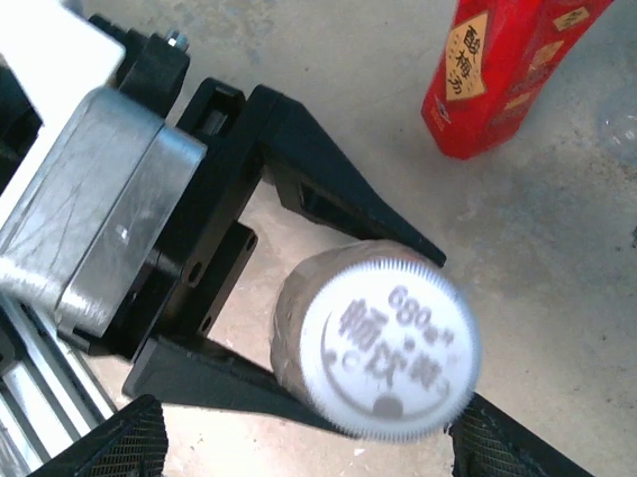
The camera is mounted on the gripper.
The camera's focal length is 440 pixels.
(1) Suppose the red bottle seen at 506,45 is centered in the frame; which way should the camera turn to center the white cap seen at 391,354 instead, left or right?
Solution: left
(2) Suppose the red bottle seen at 506,45 stays put and the white cap seen at 391,354 is blown toward it. Would the white cap seen at 391,354 drift to the right in the photo?
Solution: yes
(3) If rows were numbered upward starting from the bottom edge, which of the red bottle seen at 506,45 or the white cap seen at 391,354 would be in a higher-numbered row?
Solution: the red bottle
(4) If y coordinates were measured upward from the bottom edge of the photo, which of the white cap seen at 391,354 or the red bottle seen at 506,45 would have the smaller y?
Solution: the white cap
(5) When painting this scene from back to front, would the red bottle seen at 506,45 be painted before the white cap seen at 391,354?
Solution: yes
